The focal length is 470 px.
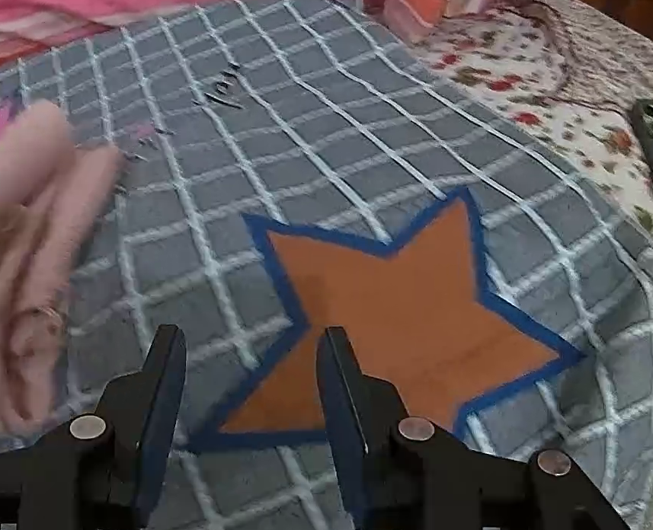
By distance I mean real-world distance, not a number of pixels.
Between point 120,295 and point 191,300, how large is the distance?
0.128 ft

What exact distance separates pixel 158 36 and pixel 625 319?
0.482 metres

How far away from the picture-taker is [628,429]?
177 millimetres

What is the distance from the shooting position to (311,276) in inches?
9.02

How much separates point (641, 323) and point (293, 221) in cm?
19.9

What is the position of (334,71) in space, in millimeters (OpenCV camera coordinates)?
(11, -172, 398)

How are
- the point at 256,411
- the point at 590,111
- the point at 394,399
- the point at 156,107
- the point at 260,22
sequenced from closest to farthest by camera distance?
the point at 394,399 → the point at 256,411 → the point at 590,111 → the point at 156,107 → the point at 260,22

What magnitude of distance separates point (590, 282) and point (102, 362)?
25.4cm

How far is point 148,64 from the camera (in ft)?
1.353

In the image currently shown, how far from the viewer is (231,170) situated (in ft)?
0.943

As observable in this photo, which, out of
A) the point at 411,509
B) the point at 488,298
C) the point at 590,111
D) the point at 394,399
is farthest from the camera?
the point at 590,111

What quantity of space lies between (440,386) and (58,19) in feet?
1.783

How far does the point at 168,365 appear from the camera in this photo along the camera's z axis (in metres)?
0.099

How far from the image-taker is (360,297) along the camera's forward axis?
223mm

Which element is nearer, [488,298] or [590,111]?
[488,298]

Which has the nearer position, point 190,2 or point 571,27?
point 571,27

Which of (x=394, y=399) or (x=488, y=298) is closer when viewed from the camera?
(x=394, y=399)

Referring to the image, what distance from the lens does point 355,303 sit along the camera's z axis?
0.727 feet

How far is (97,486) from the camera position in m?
0.064

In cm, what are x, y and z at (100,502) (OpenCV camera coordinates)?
(-3.4, 3.9, 6.2)

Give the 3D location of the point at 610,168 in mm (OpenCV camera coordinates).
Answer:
(195, -58, 272)

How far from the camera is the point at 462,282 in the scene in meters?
0.228

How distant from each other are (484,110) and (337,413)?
11.82 inches
